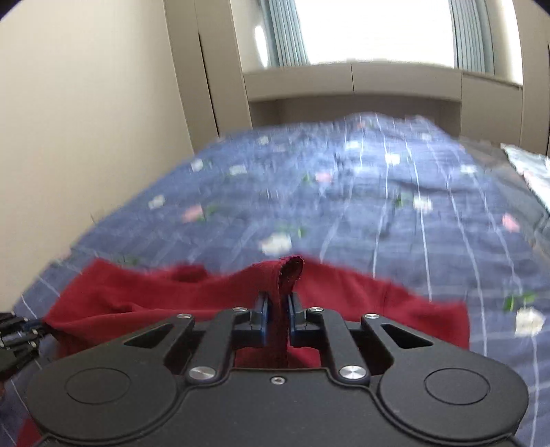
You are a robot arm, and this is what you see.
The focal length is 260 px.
> Depth estimate for the spot at (137, 129), please. Tell me briefly.
The depth is 1.339 m.
> Next: depth of the spot at (87, 195) minus depth of the spot at (300, 191). Tell me briefly.
Close to 0.568 m.
> what depth is the spot at (282, 96) at
Tell me briefly.
Close to 1.444 m.
> How far from the camera would you say the spot at (460, 315) is? Tell me briefly.
About 0.187 m.
> Is the spot at (200, 22) more remote from the camera than the spot at (217, 331)? True or false?
true
> In three-dimensional space, how far apart are the spot at (460, 315) and the spot at (87, 195)? Tell me briefly.
Somewhere around 1.527 m.
> Could you tell me how far apart the spot at (217, 331) and the spot at (282, 96) really are? Tell me briefly.
It's about 1.643 m.
